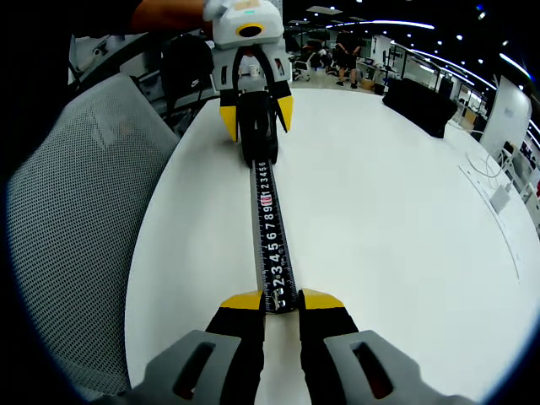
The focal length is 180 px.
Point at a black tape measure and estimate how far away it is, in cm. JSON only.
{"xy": [276, 269], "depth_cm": 13.0}
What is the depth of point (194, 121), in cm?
35.7
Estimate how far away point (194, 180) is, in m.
0.215
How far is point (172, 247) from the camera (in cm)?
15.3
